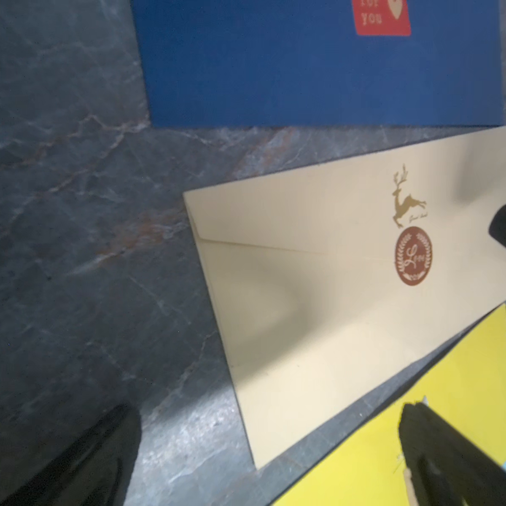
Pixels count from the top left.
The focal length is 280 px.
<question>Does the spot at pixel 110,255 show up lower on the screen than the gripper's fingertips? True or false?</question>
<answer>false</answer>
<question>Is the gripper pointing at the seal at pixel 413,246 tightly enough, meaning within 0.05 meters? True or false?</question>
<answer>false</answer>
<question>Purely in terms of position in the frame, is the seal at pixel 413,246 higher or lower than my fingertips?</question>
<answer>higher</answer>
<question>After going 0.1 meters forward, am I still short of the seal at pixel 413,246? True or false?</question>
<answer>false</answer>
